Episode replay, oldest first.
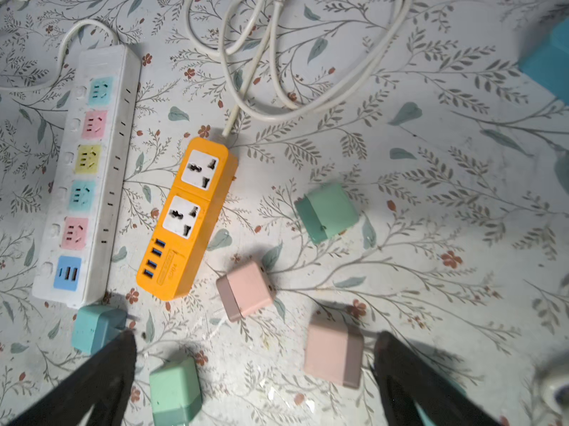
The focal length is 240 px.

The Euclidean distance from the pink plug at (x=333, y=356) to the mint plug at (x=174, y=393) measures 0.150 meters.
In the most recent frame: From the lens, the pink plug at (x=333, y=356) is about 0.205 meters away.
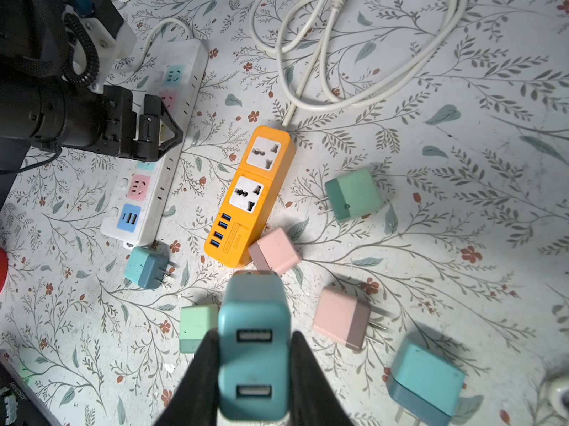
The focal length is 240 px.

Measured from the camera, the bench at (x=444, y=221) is 0.251 meters away.
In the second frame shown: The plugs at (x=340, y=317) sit 0.229 meters from the camera.
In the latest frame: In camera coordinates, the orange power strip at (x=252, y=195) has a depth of 0.272 meters.
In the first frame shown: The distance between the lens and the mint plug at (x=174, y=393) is 0.216 meters.
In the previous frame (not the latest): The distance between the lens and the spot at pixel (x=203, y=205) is 0.234 meters.
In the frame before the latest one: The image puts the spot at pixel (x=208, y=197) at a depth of 0.234 meters.
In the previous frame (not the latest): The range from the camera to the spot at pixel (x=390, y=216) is 0.242 meters.
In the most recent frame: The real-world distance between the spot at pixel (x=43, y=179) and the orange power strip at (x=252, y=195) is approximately 0.468 meters.
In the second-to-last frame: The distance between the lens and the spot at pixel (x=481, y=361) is 0.217 meters.
